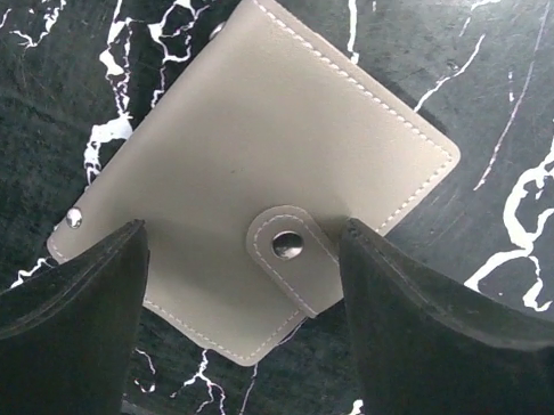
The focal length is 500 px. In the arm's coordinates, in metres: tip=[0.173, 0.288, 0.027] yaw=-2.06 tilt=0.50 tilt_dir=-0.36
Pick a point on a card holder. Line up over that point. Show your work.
Card holder: at (255, 161)
Spot straight below the gripper: (243, 227)
Gap right in the picture ≈ 0.003 m
Gap up in the picture ≈ 0.022 m
Picture right, in the arm's axes = (cos(yaw), sin(yaw)) = (cos(-2.06), sin(-2.06)) = (-0.470, -0.883)
Picture up, in the arm's axes = (-sin(yaw), cos(yaw)) = (0.883, -0.470)
Move = gap right × picture right + gap up × picture up = 0.003 × (-0.470, -0.883) + 0.022 × (0.883, -0.470) = (0.018, -0.013) m
Goal = tip + move = (0.173, 0.288) + (0.018, -0.013) = (0.191, 0.275) m
Distance to move = √(0.018² + (-0.013)²) = 0.022 m
Lined up already (within 0.02 m)? 0.022 ≥ 0.02, so no
